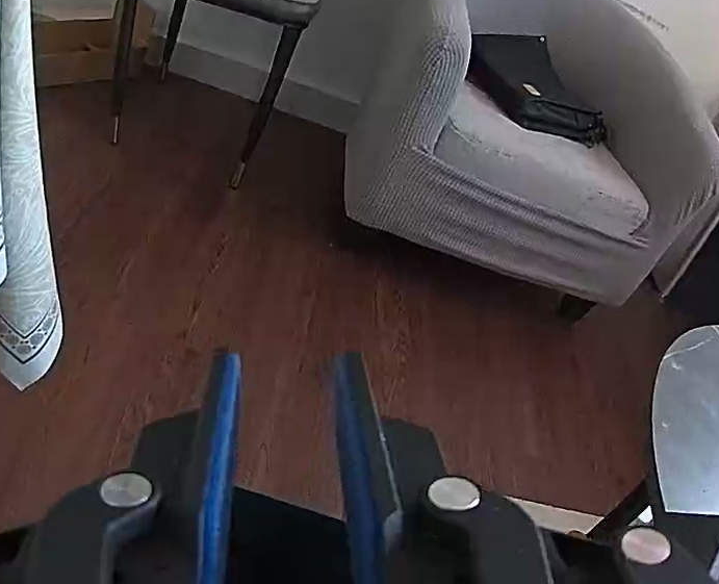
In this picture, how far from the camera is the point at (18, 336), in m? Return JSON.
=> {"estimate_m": 0.444}
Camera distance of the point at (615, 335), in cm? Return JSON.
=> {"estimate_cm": 149.7}
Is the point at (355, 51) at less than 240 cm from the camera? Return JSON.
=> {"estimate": true}
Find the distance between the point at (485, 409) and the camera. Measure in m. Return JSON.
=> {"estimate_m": 1.129}
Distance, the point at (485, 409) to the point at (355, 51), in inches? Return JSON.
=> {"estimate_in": 39.1}
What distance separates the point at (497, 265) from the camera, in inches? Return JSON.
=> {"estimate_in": 50.1}
